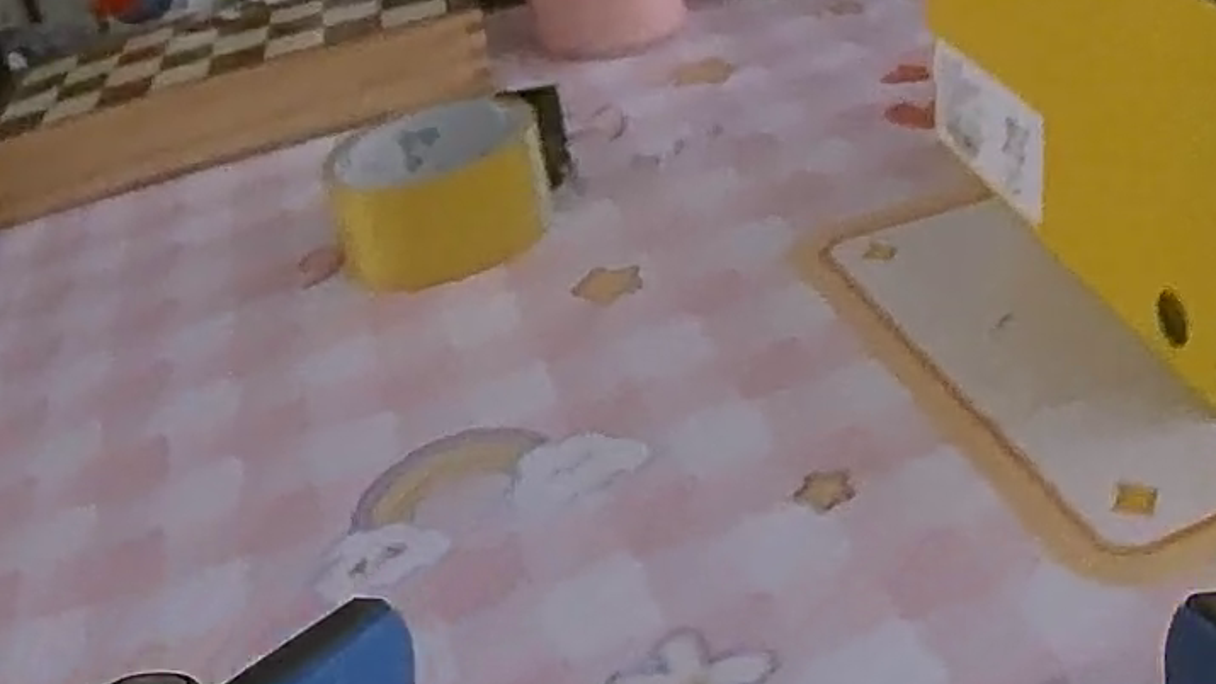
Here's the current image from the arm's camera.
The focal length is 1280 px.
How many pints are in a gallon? 8 pints
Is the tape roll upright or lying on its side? upright, with its hole facing up
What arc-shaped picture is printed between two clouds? a rainbow
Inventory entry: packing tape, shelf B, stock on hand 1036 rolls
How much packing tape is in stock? 1036 rolls
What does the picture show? A yellow tape roll, a yellow box-like object, part of a chessboard case and a pink cylindrical item sit on a pink-and-white checked surface with cute printed designs.
How wide must the gripper open to fit around the yellow tape roll at (434, 194), in cm? Leave out the unit. 8.4
